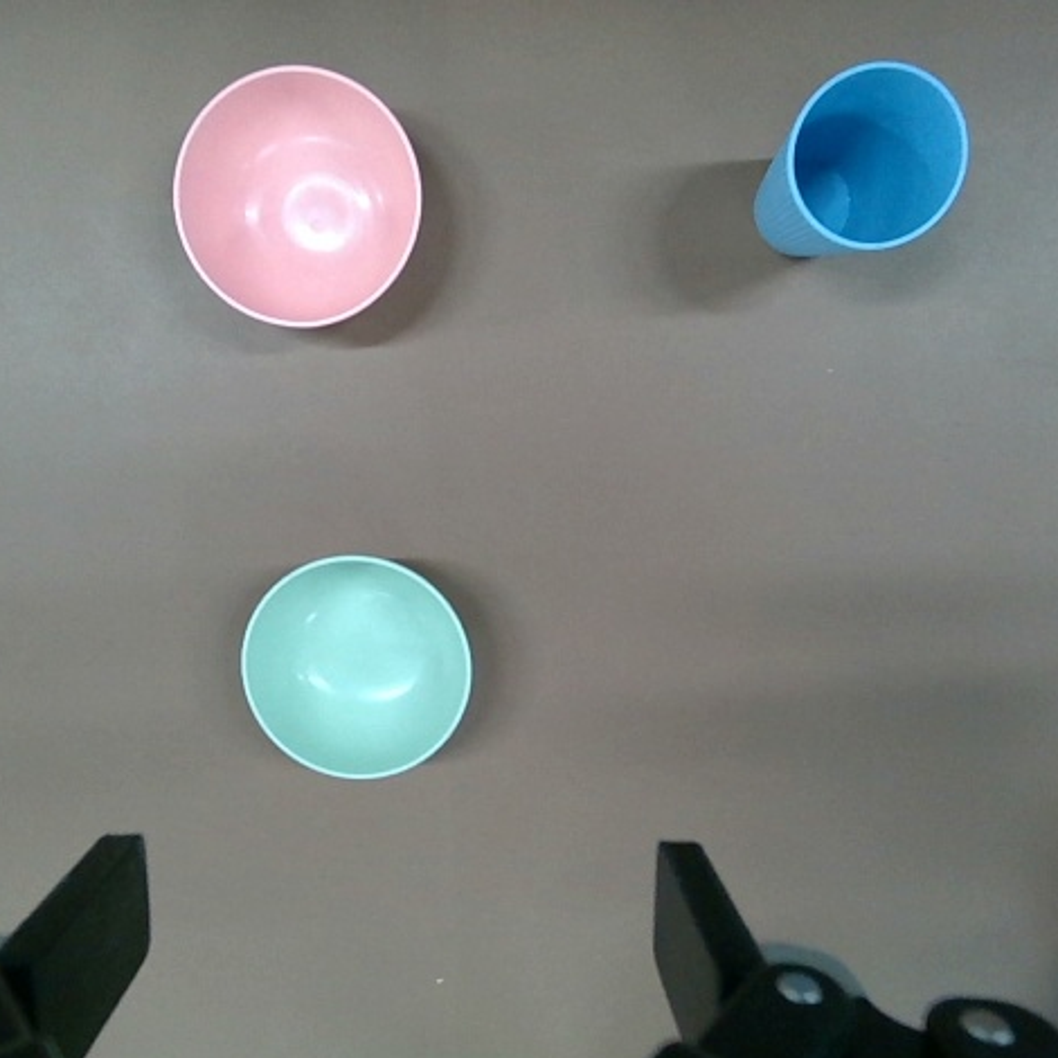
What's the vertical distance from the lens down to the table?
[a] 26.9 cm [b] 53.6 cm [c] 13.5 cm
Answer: [b]
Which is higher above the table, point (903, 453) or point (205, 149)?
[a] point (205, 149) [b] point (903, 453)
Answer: [a]
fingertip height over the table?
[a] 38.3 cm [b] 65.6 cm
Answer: [a]
